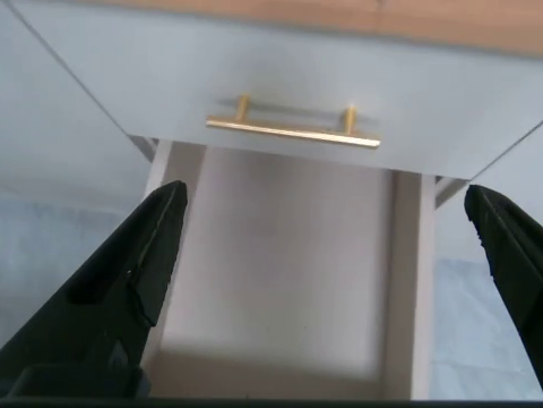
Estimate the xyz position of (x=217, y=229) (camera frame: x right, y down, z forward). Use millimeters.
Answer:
(-83, 40, 593)

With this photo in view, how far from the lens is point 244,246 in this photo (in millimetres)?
585

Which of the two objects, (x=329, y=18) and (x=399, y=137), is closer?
(x=329, y=18)

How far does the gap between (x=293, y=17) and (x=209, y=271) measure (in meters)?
0.43

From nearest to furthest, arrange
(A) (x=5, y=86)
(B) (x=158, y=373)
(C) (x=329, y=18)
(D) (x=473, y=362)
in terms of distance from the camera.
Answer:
1. (C) (x=329, y=18)
2. (A) (x=5, y=86)
3. (B) (x=158, y=373)
4. (D) (x=473, y=362)

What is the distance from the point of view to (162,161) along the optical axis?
46.9cm

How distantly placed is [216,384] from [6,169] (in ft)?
1.38

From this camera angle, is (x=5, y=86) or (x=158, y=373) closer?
(x=5, y=86)

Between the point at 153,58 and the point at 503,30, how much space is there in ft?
0.73

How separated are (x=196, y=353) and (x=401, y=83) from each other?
0.46m

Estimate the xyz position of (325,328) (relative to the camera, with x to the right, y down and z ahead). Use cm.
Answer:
(8.0, 18.2, 53.9)

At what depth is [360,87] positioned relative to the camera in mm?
265

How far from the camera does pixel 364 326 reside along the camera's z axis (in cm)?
53.6

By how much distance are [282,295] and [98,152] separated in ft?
1.03

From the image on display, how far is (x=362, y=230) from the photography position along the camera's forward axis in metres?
0.58

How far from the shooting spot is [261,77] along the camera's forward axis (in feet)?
0.88

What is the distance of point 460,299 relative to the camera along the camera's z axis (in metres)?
0.85

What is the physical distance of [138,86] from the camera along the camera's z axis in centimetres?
30.1

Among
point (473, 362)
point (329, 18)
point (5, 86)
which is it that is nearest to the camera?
point (329, 18)

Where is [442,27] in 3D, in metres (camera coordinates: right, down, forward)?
(0.098, -0.101, 0.203)

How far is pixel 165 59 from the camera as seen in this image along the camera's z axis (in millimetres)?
264

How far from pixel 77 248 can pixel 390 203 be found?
78.8 centimetres
